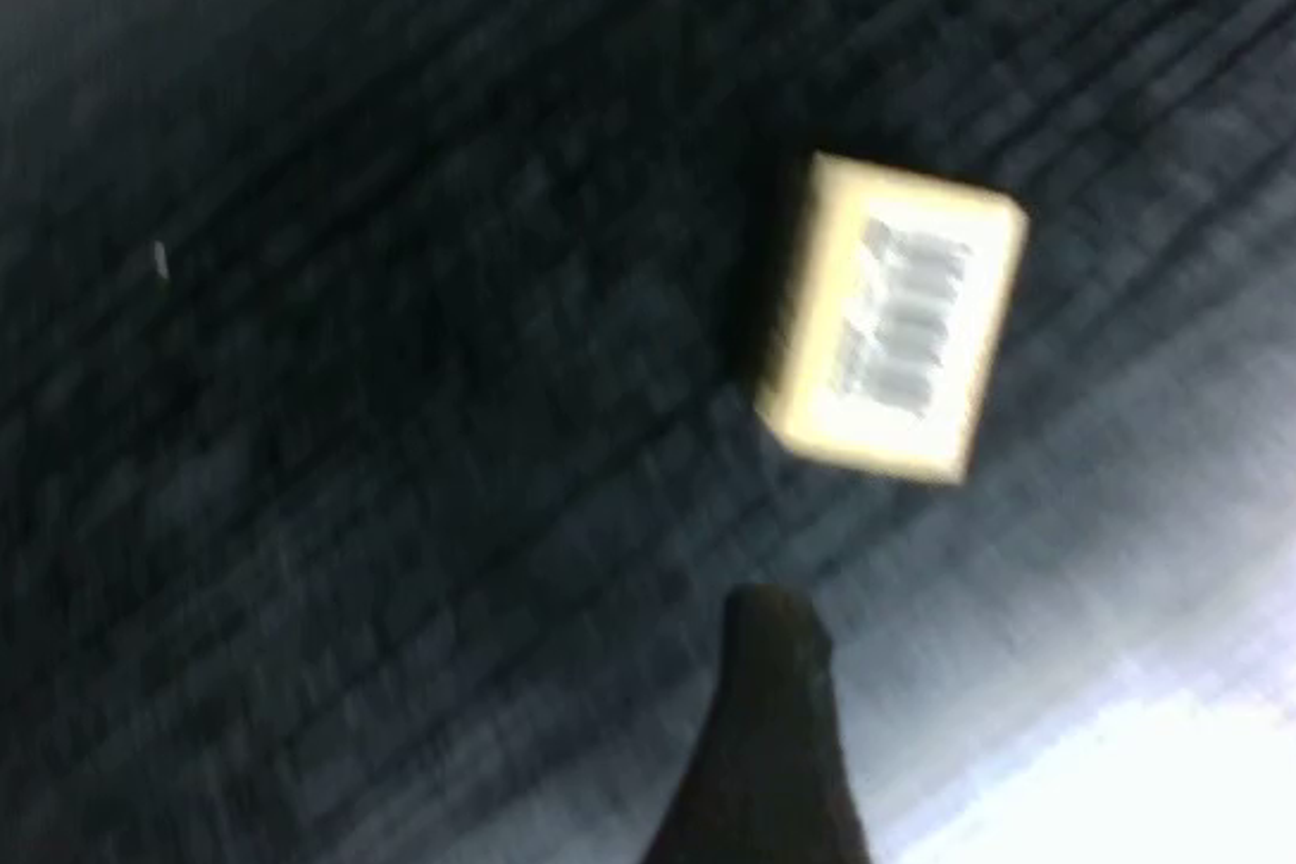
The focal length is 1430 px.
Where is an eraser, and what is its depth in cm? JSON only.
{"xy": [896, 291], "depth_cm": 17.0}
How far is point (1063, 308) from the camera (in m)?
0.182
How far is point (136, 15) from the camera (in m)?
0.176
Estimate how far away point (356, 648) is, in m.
0.186
